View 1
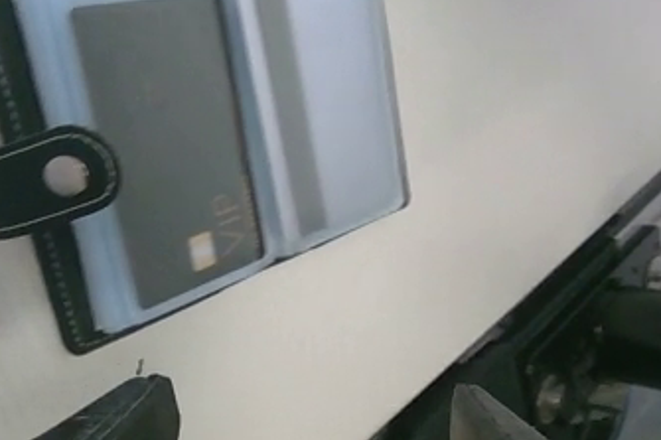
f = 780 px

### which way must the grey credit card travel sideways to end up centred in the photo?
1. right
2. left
1.

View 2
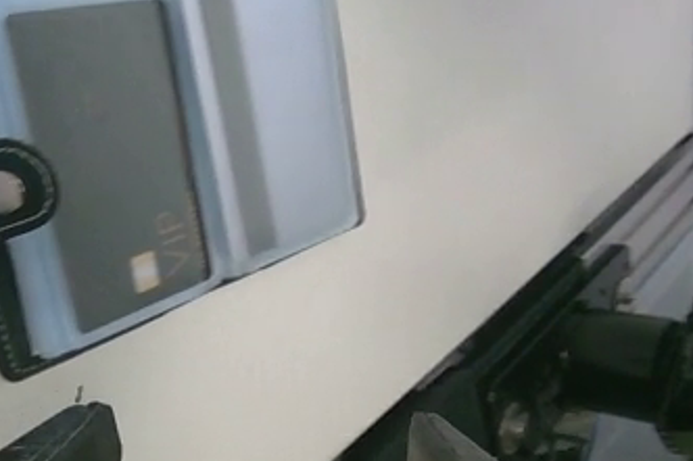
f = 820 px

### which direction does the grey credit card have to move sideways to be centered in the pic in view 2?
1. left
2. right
2.

